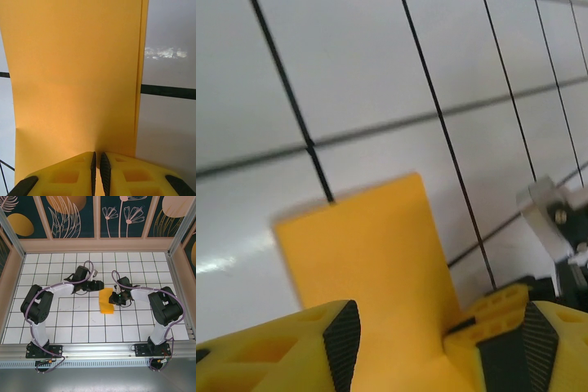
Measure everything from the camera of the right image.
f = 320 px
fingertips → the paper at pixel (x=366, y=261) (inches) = 3.7
